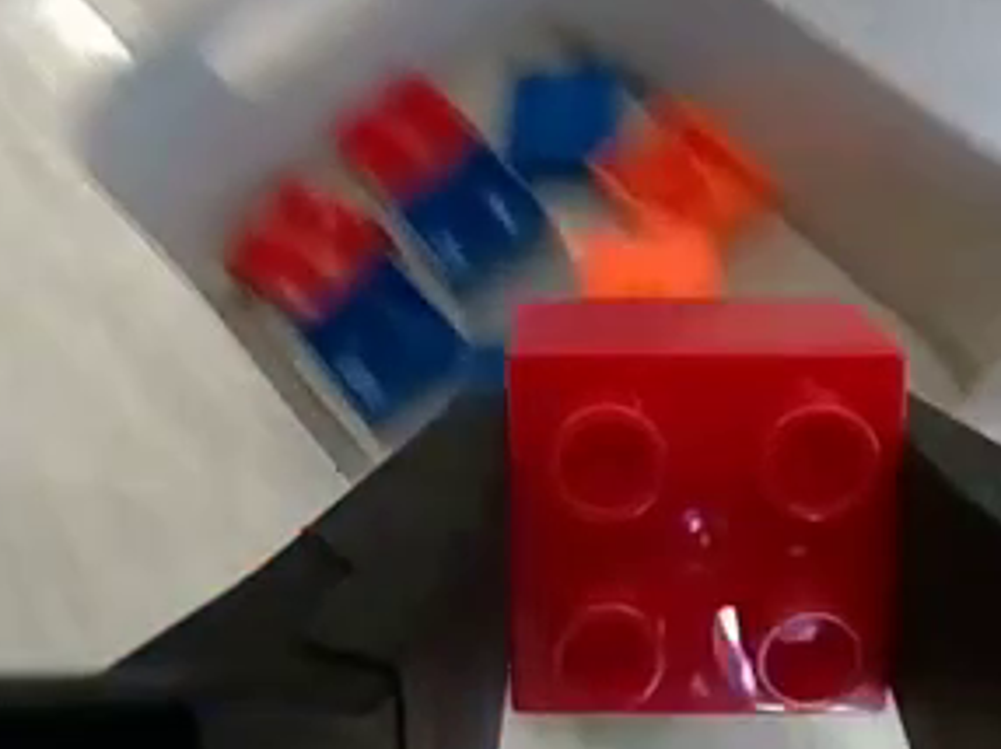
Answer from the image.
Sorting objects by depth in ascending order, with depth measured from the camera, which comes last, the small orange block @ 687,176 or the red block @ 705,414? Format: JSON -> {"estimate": "the small orange block"}
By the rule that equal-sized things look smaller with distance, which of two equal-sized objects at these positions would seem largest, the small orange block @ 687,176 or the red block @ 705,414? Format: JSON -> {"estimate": "the red block"}
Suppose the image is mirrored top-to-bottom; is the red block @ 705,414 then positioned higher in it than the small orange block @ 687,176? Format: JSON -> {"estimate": "yes"}
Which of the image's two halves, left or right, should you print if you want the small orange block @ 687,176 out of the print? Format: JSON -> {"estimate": "left"}
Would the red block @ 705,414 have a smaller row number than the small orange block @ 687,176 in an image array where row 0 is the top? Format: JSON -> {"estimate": "no"}
